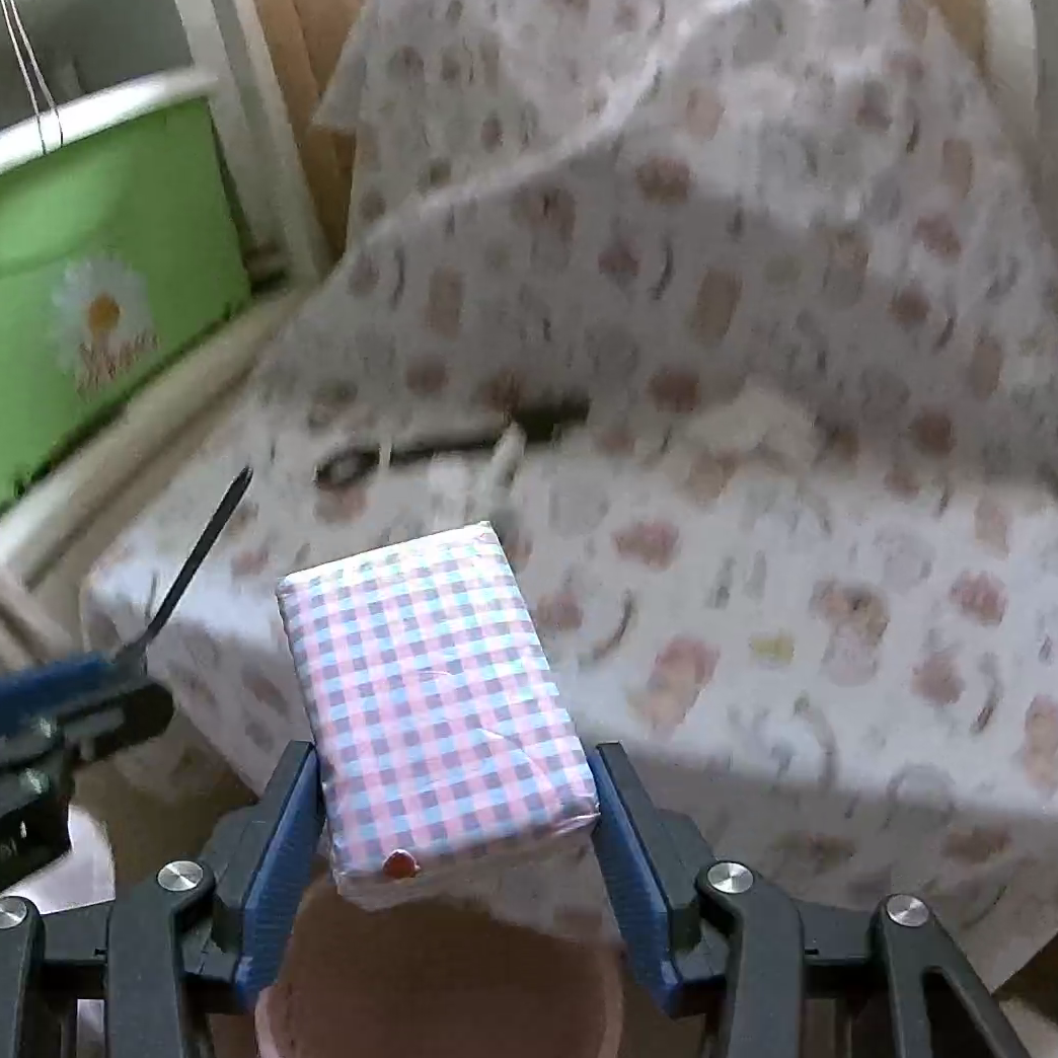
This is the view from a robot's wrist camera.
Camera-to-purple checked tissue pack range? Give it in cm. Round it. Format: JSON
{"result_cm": 11}
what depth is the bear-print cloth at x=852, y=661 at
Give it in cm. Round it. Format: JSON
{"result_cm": 21}
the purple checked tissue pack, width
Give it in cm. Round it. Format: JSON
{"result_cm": 5}
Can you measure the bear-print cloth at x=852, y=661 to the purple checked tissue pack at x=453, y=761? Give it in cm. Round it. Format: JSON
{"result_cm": 19}
